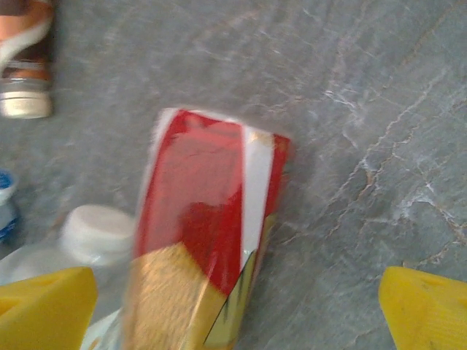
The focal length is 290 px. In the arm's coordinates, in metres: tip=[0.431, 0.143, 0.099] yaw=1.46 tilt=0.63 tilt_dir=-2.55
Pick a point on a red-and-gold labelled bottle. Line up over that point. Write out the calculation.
Red-and-gold labelled bottle: at (26, 20)
Spot straight below the gripper: (297, 233)
Offset right in the picture ≈ -0.206 m
Offset up in the picture ≈ 0.158 m
Picture right, in the arm's axes = (cos(yaw), sin(yaw)) = (cos(1.46), sin(1.46)) = (0.111, 0.994)
Picture up, in the arm's axes = (-sin(yaw), cos(yaw)) = (-0.994, 0.111)
Move = offset right × picture right + offset up × picture up = -0.206 × (0.111, 0.994) + 0.158 × (-0.994, 0.111) = (-0.180, -0.187) m
Goal = tip + move = (0.431, 0.143) + (-0.180, -0.187) = (0.251, -0.044) m
Distance to move = √((-0.180)² + (-0.187)²) = 0.260 m
Lined up to begin with (within 0.02 m)? 0.260 ≥ 0.02, so no
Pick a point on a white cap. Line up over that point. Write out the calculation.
White cap: at (98, 231)
Spot straight below the gripper: (297, 233)
Offset right in the picture ≈ -0.094 m
Offset up in the picture ≈ 0.004 m
Picture right, in the arm's axes = (cos(yaw), sin(yaw)) = (cos(1.46), sin(1.46)) = (0.111, 0.994)
Picture up, in the arm's axes = (-sin(yaw), cos(yaw)) = (-0.994, 0.111)
Move = offset right × picture right + offset up × picture up = -0.094 × (0.111, 0.994) + 0.004 × (-0.994, 0.111) = (-0.014, -0.093) m
Goal = tip + move = (0.431, 0.143) + (-0.014, -0.093) = (0.417, 0.050) m
Distance to move = √((-0.014)² + (-0.093)²) = 0.094 m
Lined up to begin with (within 0.02 m)? 0.094 ≥ 0.02, so no
